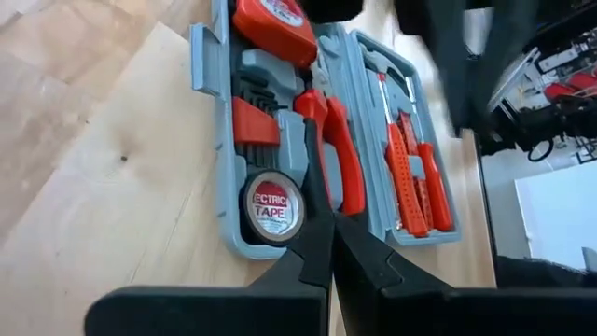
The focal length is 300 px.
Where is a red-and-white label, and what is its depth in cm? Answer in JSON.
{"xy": [272, 206], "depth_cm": 17.3}
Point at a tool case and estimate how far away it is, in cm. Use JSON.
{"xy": [227, 62], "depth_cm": 17.8}
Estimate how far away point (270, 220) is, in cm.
16.8
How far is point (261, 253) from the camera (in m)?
0.159
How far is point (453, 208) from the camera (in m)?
0.305
